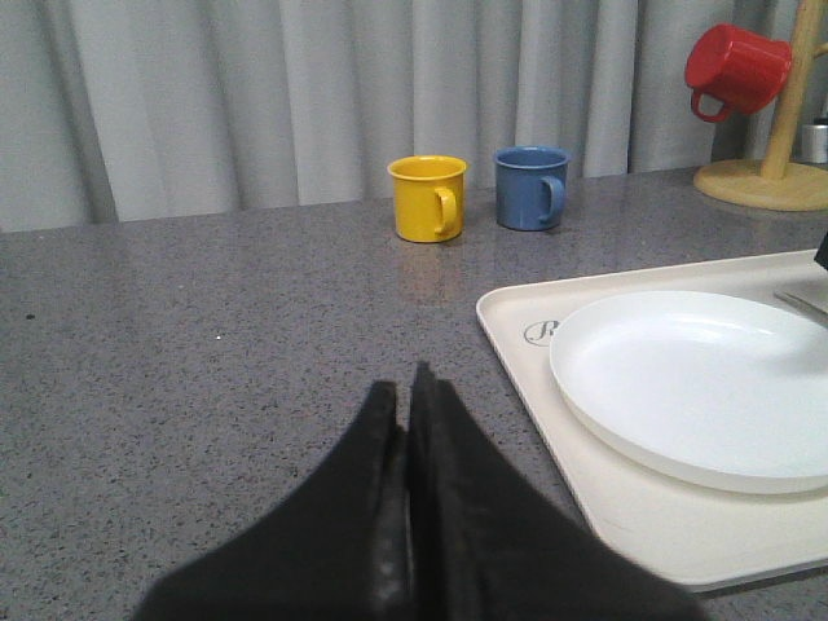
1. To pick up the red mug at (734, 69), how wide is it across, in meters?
0.097 meters
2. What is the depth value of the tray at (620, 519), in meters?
0.301 meters
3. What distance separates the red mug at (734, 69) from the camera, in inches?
24.3 inches
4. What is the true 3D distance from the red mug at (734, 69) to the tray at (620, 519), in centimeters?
49.5 centimeters
